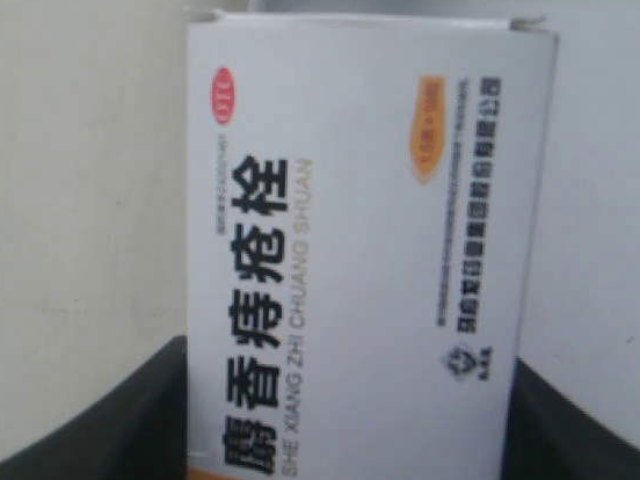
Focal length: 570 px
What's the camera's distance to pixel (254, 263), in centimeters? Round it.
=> approximately 10 cm
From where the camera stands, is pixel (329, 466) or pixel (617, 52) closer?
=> pixel (329, 466)
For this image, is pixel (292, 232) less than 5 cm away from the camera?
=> nope
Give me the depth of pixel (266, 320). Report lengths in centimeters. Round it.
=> approximately 10 cm
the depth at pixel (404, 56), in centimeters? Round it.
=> approximately 9 cm
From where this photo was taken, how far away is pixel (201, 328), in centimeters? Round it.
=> approximately 10 cm
